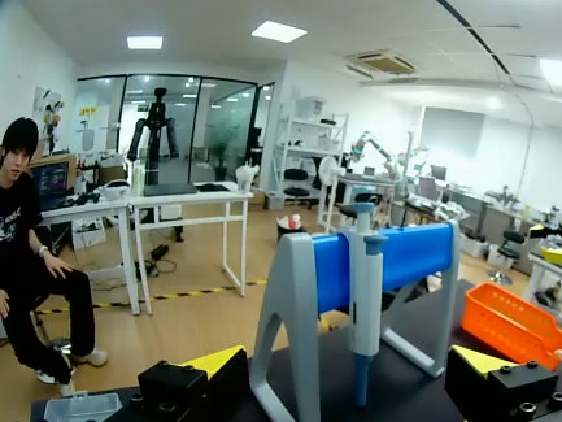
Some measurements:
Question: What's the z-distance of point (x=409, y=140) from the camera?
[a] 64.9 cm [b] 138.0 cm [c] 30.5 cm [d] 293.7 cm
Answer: [d] 293.7 cm

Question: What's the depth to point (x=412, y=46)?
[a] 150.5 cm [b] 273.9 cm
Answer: [b] 273.9 cm

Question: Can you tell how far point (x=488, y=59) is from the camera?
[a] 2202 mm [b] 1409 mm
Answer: [a] 2202 mm

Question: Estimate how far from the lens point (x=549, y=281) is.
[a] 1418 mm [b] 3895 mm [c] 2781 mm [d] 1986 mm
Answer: [d] 1986 mm

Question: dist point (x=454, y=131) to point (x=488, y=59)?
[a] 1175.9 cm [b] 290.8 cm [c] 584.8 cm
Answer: [b] 290.8 cm

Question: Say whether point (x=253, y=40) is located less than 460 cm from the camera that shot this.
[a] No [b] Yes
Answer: [b] Yes

